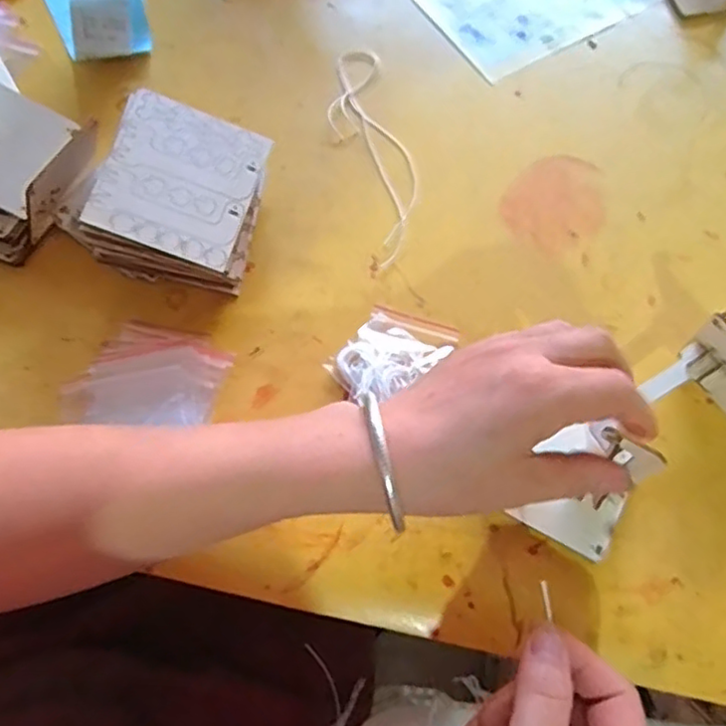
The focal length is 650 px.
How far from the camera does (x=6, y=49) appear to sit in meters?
0.538

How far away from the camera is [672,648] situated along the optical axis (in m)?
0.358

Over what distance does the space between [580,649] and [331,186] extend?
13.39 inches

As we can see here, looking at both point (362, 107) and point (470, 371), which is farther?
point (362, 107)

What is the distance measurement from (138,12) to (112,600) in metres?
0.469

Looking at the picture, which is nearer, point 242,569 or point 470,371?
point 470,371

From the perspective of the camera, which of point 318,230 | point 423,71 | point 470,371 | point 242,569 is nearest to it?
point 470,371

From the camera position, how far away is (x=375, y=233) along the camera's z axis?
46.3 centimetres

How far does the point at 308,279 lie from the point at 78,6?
0.889 feet

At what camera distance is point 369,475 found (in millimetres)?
293

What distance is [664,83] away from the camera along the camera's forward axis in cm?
51.3

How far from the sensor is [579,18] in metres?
0.545

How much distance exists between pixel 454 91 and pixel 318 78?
0.109 m

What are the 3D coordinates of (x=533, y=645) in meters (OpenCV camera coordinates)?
(0.080, 0.132, 0.306)

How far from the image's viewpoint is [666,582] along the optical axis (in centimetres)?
36.9

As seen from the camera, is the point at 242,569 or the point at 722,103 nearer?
the point at 242,569

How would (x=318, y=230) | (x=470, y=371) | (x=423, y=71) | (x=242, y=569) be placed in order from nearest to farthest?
(x=470, y=371)
(x=242, y=569)
(x=318, y=230)
(x=423, y=71)

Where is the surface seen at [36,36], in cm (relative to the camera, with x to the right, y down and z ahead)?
(-27.5, -27.5, 55.0)

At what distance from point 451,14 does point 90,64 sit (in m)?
0.298

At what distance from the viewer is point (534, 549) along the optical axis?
37.7cm

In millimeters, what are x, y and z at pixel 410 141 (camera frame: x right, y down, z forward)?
(36, -170, 502)

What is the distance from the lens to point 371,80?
1.710 ft

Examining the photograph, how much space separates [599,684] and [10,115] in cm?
48.0
